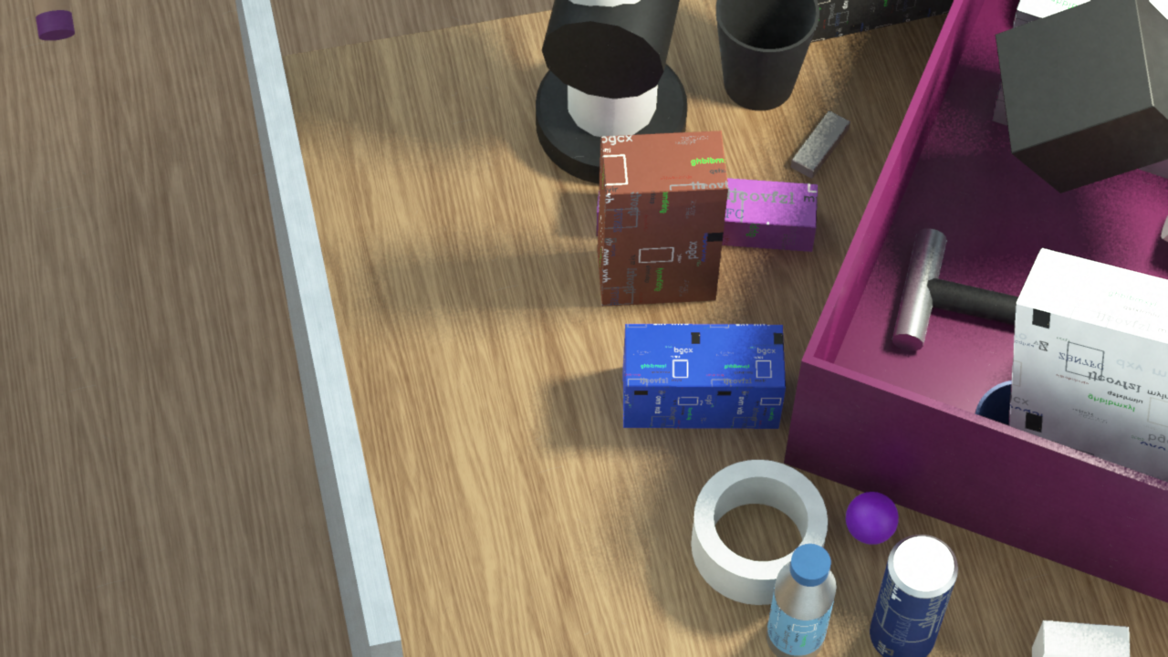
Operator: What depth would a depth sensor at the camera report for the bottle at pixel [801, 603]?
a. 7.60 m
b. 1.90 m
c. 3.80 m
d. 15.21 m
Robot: b
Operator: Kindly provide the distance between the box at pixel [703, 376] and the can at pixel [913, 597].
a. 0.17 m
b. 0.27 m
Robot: b
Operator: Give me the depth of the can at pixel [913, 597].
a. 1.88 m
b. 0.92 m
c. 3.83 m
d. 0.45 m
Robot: a
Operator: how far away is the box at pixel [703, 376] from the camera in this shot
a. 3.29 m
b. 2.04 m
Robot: b
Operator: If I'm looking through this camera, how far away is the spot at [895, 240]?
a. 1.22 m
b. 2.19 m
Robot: b
